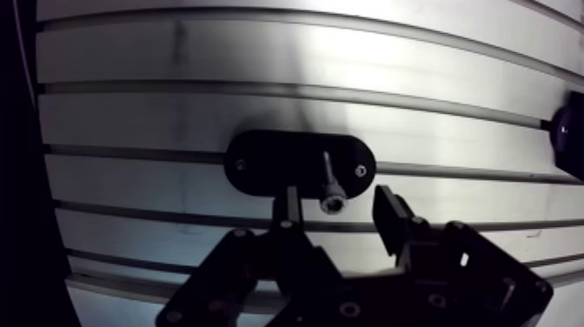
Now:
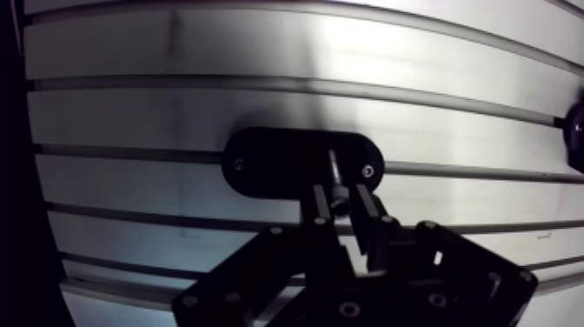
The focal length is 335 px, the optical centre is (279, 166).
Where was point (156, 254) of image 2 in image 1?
[159, 250]
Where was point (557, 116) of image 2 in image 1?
[543, 118]
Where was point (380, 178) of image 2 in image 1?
[372, 178]
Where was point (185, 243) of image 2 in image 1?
[186, 239]
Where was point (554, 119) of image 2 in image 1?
[541, 122]
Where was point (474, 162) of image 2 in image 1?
[461, 163]
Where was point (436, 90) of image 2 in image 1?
[423, 94]
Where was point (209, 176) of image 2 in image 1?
[211, 176]
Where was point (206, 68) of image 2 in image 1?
[207, 74]
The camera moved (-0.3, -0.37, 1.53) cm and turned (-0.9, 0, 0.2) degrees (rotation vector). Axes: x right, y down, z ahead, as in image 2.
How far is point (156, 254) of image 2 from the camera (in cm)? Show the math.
In image 1: (159, 250)
Lens distortion: too large to triangulate
Depth: about 24.3 cm
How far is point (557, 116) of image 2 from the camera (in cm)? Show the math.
In image 1: (543, 118)
Lens distortion: too large to triangulate
Depth: about 20.6 cm
